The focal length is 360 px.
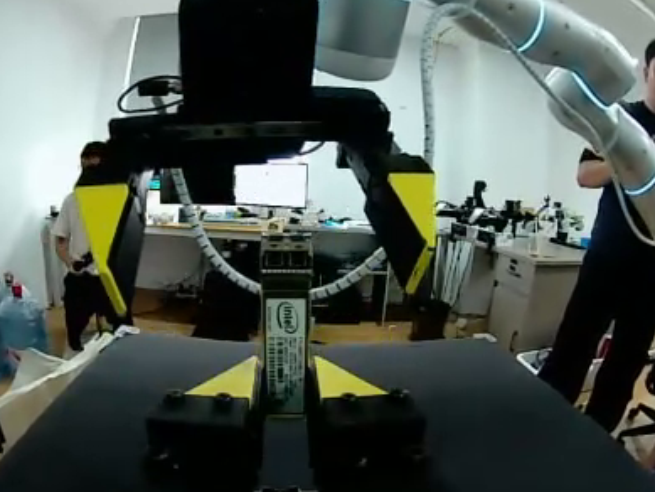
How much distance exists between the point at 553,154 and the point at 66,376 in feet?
12.16

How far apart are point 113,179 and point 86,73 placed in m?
3.28

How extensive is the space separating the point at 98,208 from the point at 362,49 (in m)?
0.26

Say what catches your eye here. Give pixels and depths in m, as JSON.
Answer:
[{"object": "optical module", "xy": [283, 337], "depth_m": 0.101}]

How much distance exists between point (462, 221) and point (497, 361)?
1.72 metres

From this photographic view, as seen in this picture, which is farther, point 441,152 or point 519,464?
point 441,152

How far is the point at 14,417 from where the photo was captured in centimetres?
39.4

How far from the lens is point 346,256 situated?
277.1 centimetres

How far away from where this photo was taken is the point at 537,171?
2835 mm

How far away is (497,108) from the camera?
274.7cm

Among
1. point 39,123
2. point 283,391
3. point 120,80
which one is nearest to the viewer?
point 283,391

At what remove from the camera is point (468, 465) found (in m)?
0.30

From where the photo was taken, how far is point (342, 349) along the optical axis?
0.58m

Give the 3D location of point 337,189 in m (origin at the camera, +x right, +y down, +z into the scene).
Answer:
(0.084, -0.452, 2.833)

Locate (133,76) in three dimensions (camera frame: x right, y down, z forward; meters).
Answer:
(-1.700, -1.516, 2.562)

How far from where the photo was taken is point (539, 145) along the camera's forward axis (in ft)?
9.20

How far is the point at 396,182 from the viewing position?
0.395 ft

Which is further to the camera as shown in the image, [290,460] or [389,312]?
[389,312]
